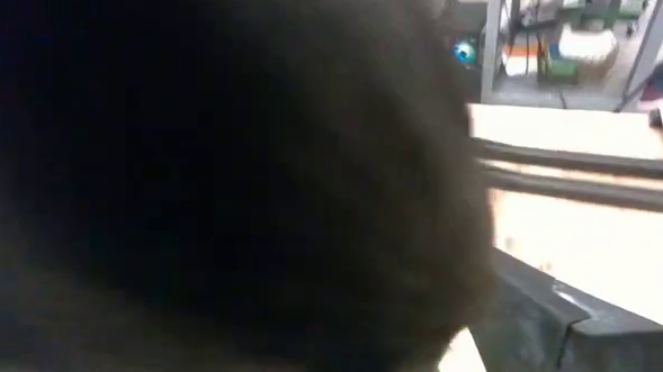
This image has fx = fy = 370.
Relative to the camera, pixel <580, 132> sits at a depth of 458 millimeters.
Of pixel <466, 39> and pixel <510, 128>, the one in front from the camera's view is pixel <510, 128>.
Looking through the camera, pixel <447, 279> is about 67 millimeters away.
In this photo, of pixel <547, 361> and pixel <594, 66>, the one closer to the camera is pixel <547, 361>.
